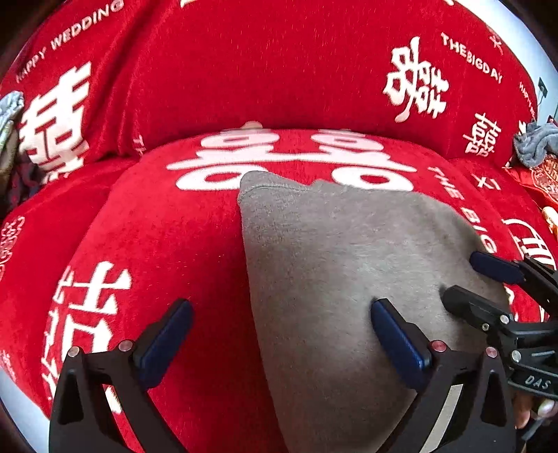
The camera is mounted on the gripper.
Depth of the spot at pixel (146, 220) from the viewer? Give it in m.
0.207 m.
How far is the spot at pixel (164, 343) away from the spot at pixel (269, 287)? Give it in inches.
2.5 in.
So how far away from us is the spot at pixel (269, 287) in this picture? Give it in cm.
11.6 cm.
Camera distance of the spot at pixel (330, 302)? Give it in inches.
4.2 in.
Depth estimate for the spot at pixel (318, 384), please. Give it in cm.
8.2 cm.
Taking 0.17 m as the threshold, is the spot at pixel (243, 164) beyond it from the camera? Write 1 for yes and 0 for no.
1
